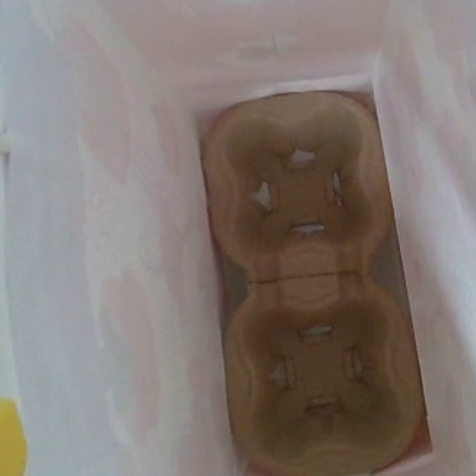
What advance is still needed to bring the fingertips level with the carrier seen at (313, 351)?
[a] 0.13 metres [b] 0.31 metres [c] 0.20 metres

c

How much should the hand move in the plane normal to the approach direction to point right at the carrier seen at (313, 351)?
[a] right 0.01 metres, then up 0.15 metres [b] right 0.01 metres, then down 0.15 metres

b

